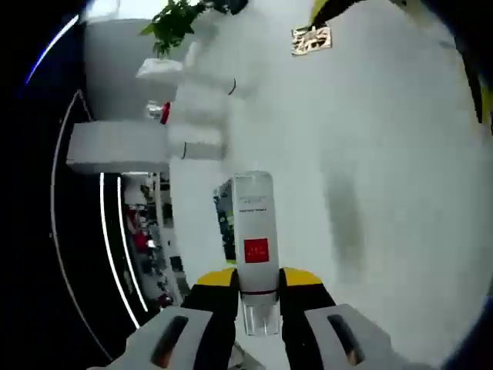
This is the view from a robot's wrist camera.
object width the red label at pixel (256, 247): 0.014 m
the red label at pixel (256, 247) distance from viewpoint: 0.098 m
